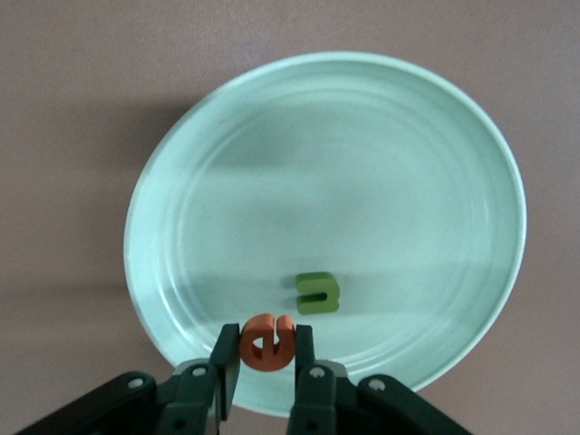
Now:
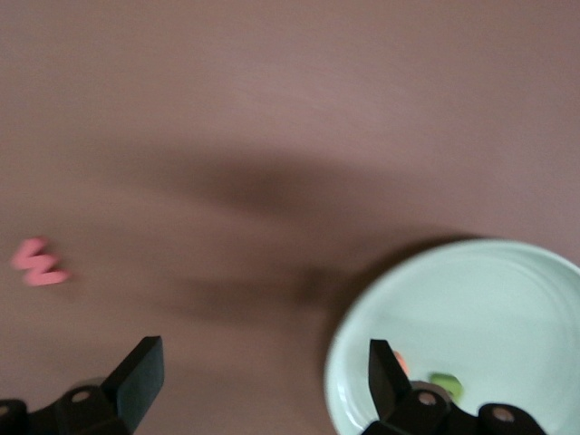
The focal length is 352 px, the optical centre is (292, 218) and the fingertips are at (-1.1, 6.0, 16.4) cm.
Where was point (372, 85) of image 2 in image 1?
out of view
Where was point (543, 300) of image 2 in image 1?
[412, 143]
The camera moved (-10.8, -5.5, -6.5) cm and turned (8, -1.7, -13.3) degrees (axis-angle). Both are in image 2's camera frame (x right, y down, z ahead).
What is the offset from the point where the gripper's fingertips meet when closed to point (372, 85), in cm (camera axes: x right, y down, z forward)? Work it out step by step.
Match in image 1: out of view, so can't triangulate
Depth by eye: about 21.8 cm
Right of the camera = (x - centre x) * depth / focal length = (372 - 292) * 21.8 / 352 = 5.0 cm
Down from the camera = (y - centre y) * depth / focal length = (85 - 218) * 21.8 / 352 = -8.2 cm
From the fingertips = (right, down, depth) - fingertips = (5.0, -8.2, 21.8) - (-1.1, 6.0, 16.4) = (6.1, -14.2, 5.4) cm
Is that point where the fingertips would close? no
